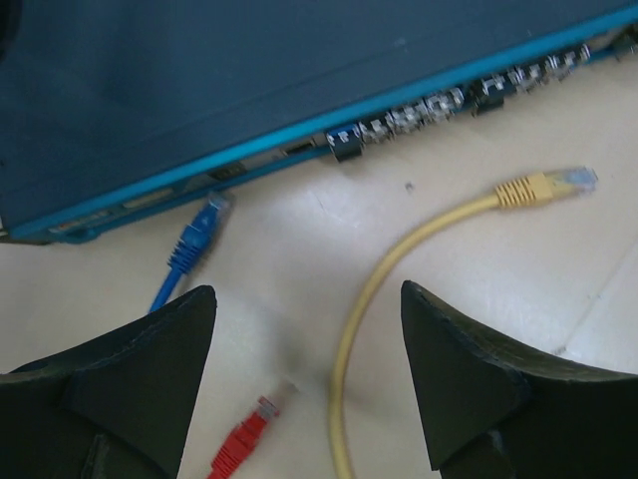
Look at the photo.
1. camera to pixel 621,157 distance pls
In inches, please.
7.2 in or so.
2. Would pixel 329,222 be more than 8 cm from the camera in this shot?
yes
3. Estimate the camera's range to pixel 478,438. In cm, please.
Pixel 478,438 sits about 7.8 cm away.
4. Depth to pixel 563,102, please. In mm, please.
187 mm from the camera.
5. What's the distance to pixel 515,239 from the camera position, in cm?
Roughly 18.5 cm.
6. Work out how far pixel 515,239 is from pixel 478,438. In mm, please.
Roughly 130 mm.
